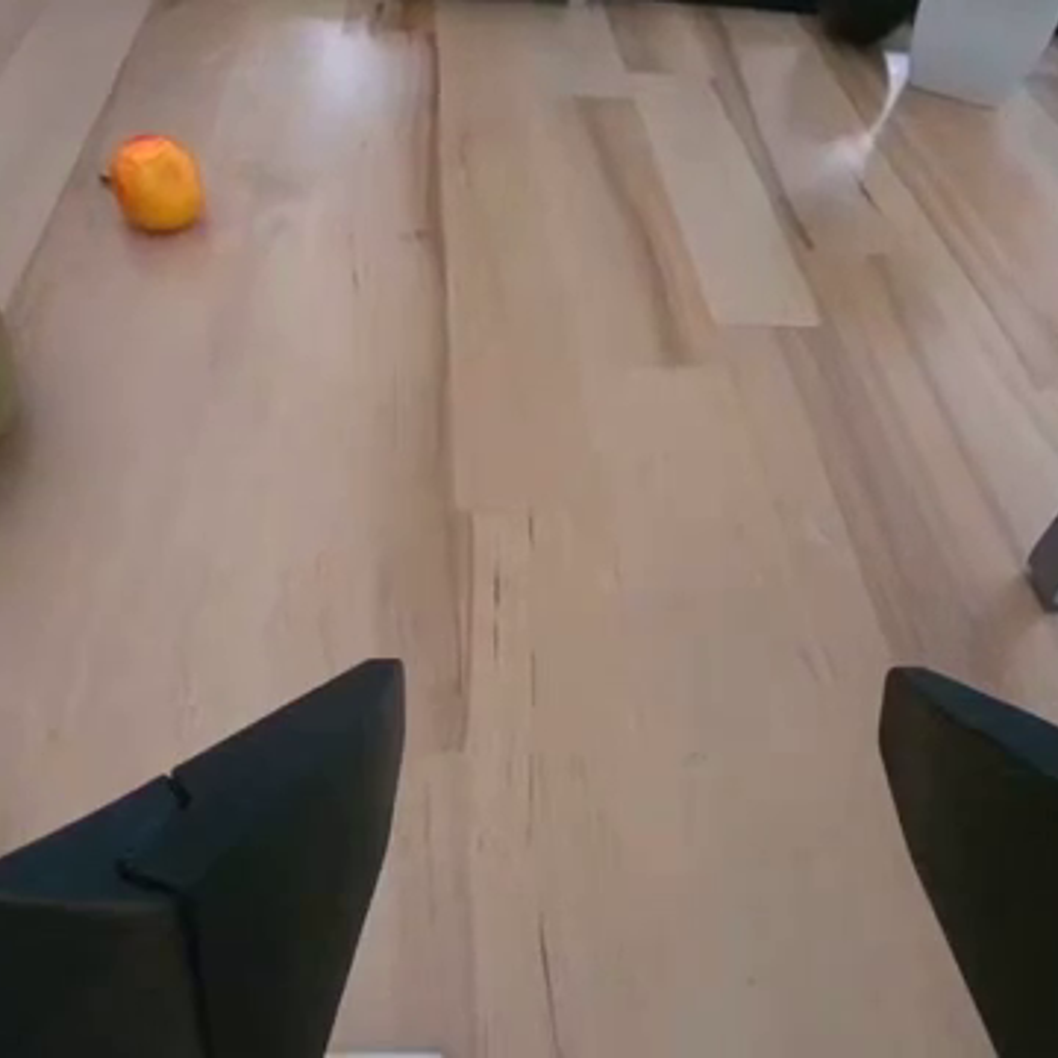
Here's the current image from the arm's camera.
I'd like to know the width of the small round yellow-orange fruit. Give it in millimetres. around 29 mm
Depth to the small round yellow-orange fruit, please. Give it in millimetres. around 323 mm
